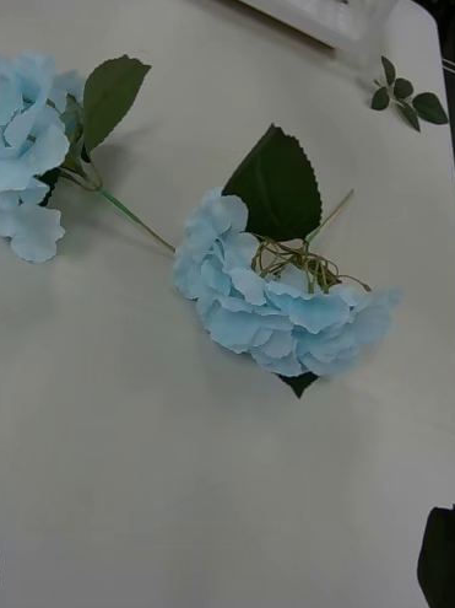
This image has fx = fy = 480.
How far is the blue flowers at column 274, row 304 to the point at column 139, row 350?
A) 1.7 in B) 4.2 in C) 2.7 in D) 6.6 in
B
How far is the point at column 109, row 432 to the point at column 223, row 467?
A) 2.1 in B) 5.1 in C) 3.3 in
C
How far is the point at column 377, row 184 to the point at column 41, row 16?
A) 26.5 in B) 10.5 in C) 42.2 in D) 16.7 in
D
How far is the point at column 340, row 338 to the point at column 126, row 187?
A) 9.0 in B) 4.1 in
A
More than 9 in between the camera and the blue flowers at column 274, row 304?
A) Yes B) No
A
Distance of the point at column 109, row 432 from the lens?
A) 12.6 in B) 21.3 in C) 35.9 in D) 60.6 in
A
